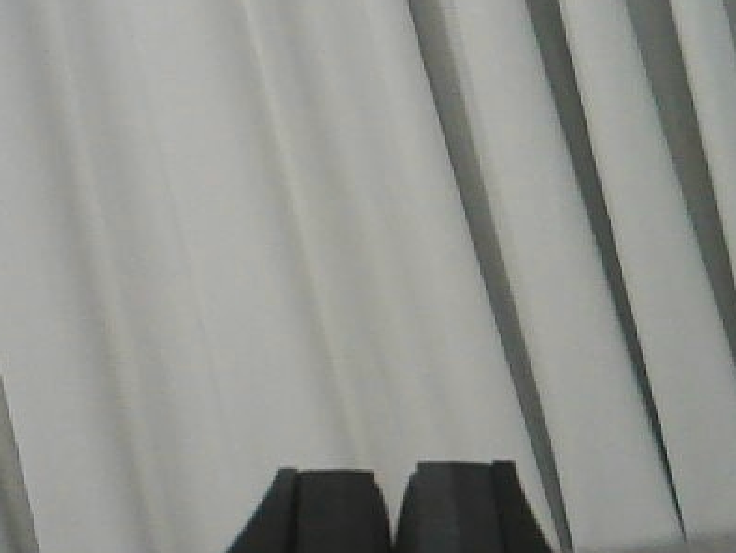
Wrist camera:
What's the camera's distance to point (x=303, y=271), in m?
Around 0.856 meters
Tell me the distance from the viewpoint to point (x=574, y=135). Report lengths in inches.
Around 30.8 inches
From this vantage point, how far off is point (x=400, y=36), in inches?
Around 31.7 inches
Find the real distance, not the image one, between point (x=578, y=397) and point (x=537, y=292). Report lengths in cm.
Around 9.6 centimeters
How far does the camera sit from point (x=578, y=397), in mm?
Around 784 millimeters
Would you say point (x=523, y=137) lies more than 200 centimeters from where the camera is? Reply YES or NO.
NO
